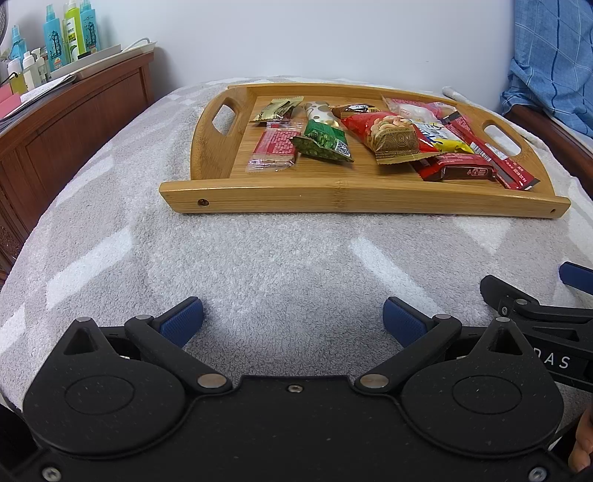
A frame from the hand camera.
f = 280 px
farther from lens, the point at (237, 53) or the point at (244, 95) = point at (237, 53)
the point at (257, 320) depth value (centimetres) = 14.8
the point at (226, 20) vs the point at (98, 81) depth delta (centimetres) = 16.8
